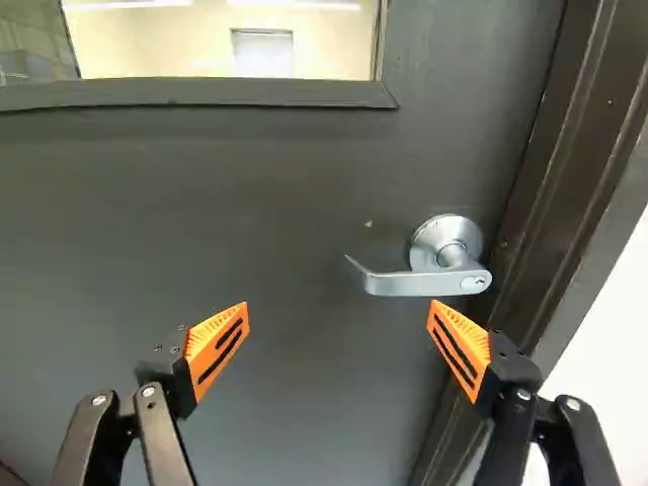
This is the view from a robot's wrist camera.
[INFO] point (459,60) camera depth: 8 inches
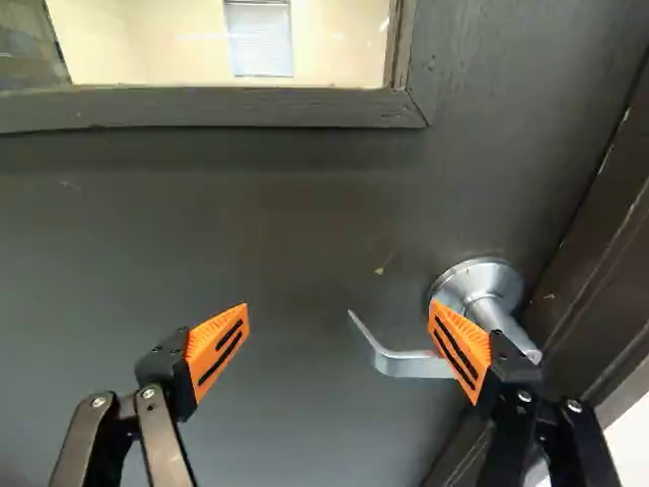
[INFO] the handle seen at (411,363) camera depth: 7 inches
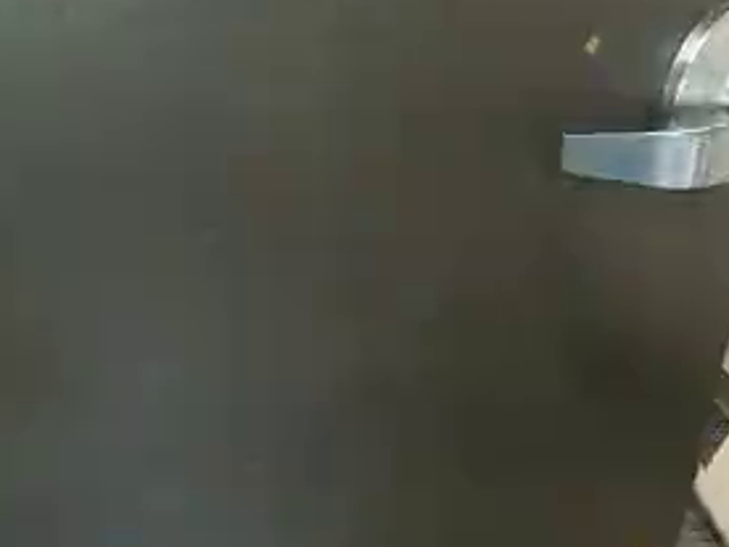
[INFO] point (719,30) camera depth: 13 inches
